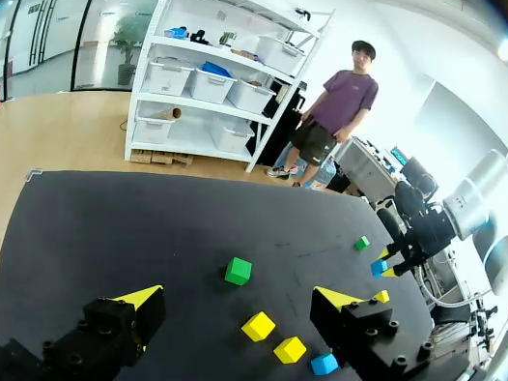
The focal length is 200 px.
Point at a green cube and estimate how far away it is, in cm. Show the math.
Position in the image: (239, 269)
Edges: (234, 284), (242, 260)
Size in pixels = √((242 - 234)² + (284 - 260)²) = 25 px
Real size ≈ 3.9 cm
Depth = focal length · real size / size in pixels = 200 · 3.9 / 25 = 31.2 cm
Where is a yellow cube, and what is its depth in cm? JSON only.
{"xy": [259, 326], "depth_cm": 24.5}
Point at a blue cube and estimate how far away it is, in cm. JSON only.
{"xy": [323, 365], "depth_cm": 23.0}
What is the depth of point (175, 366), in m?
0.192
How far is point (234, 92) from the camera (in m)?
1.356
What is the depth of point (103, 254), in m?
0.245
